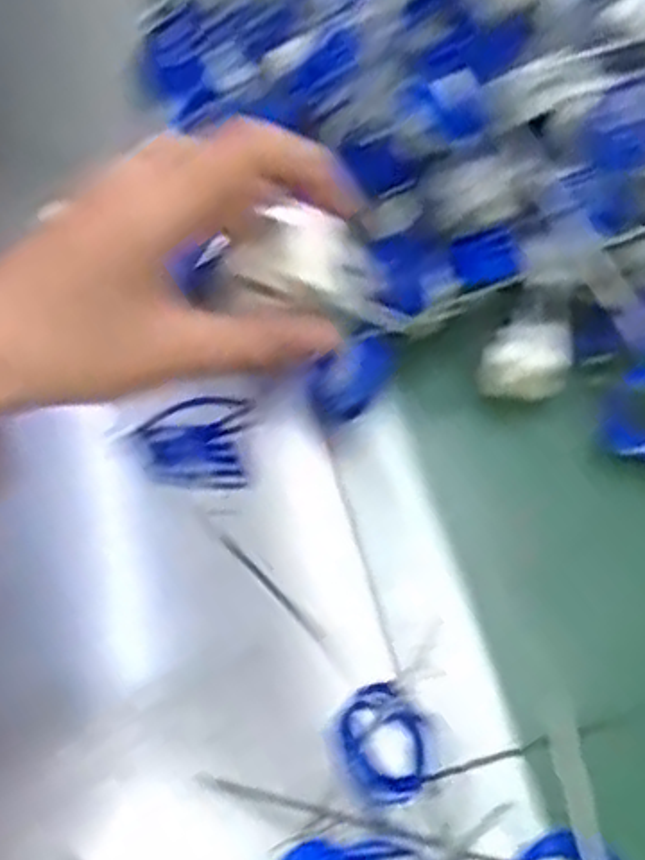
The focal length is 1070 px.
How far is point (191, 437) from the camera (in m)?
0.409
